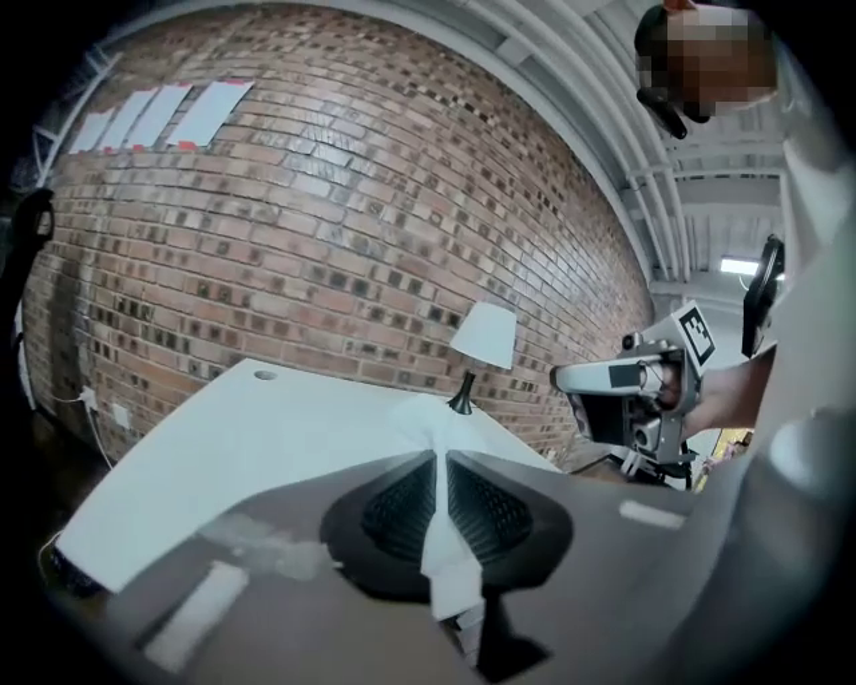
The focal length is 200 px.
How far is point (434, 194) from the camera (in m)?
0.59
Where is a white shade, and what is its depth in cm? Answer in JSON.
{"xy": [486, 333], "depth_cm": 57.5}
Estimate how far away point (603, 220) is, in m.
1.03
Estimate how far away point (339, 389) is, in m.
0.52
